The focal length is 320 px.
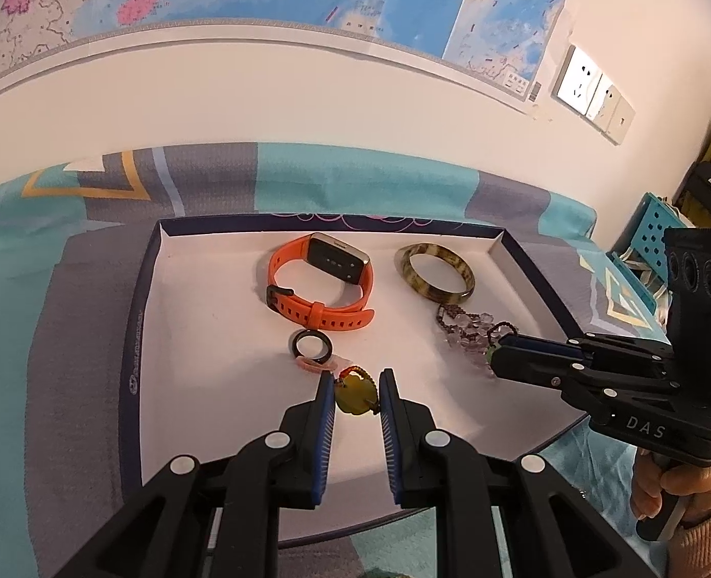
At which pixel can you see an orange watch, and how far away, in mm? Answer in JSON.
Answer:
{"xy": [321, 282], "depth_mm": 208}

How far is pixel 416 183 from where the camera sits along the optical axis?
0.32m

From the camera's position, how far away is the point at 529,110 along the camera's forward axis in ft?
1.00

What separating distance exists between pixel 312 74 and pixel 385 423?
26.6 centimetres

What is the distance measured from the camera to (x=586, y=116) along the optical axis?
0.32 meters

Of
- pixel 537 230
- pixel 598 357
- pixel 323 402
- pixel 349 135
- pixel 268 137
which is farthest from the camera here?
pixel 537 230

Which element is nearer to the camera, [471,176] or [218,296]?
[218,296]

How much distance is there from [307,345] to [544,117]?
40.8 centimetres

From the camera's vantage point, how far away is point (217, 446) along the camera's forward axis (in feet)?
0.40

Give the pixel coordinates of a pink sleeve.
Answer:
(698, 548)

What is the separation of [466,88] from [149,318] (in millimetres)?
347

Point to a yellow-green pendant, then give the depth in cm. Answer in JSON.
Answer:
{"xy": [354, 397], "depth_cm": 11.7}

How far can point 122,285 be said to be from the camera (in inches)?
6.47

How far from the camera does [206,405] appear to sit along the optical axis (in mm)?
133

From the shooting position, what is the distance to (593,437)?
0.558ft

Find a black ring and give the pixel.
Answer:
(311,345)

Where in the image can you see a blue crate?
(653,237)

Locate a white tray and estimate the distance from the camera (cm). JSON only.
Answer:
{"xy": [198, 379], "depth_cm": 14.0}

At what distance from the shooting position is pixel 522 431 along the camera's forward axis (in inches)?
6.47

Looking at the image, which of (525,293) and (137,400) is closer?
(137,400)

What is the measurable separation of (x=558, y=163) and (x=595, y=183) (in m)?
0.16

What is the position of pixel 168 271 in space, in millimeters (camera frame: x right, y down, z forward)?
(-123, -13, 180)

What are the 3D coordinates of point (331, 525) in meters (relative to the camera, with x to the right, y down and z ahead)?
(-0.010, 0.104, 0.109)
